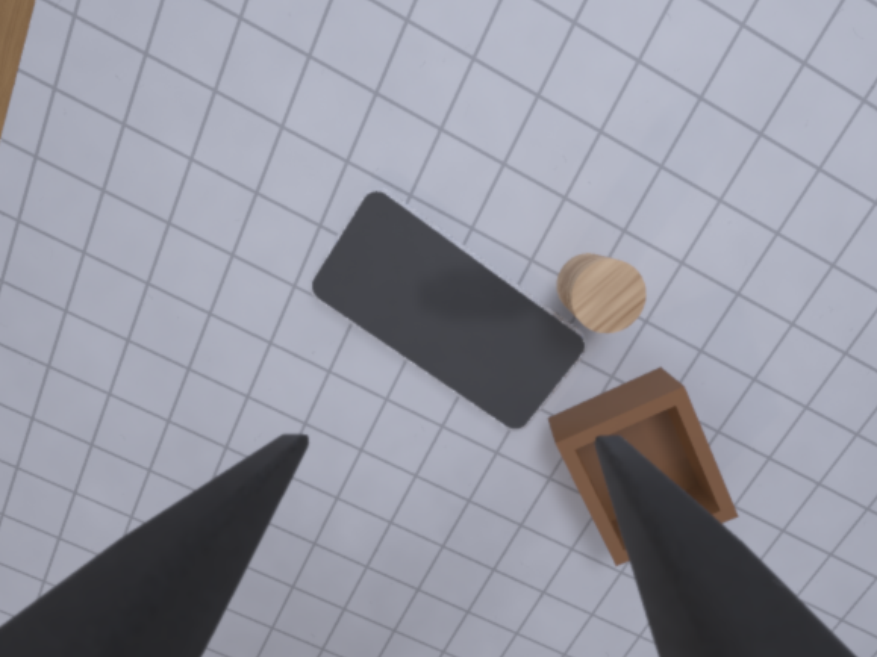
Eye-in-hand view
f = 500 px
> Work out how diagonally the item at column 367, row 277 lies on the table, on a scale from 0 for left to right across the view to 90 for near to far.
Approx. 35 degrees.
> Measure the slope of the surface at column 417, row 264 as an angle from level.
Approx. 0 degrees.
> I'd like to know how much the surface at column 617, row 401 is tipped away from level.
Approx. 90 degrees.
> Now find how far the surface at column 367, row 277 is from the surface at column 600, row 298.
Approx. 0.127 m.
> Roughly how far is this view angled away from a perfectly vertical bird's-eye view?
Approx. 13 degrees.
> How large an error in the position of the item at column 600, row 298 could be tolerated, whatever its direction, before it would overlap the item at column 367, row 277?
Approx. 0.006 m.
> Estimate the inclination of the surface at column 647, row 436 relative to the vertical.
Approx. 90 degrees.
